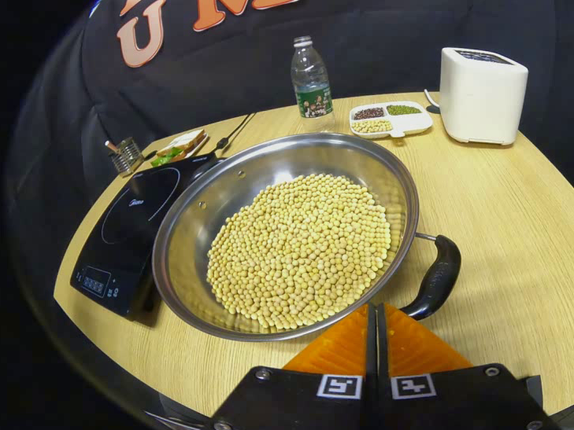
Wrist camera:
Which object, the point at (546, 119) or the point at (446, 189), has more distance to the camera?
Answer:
the point at (546, 119)
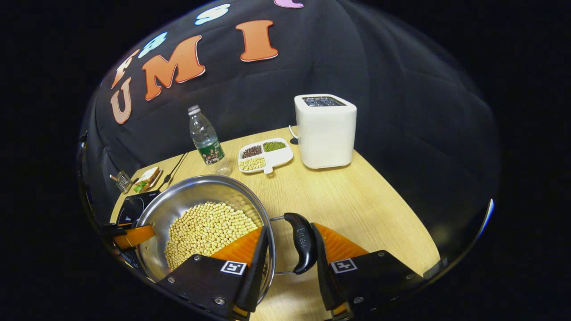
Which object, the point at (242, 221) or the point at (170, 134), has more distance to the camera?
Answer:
the point at (170, 134)
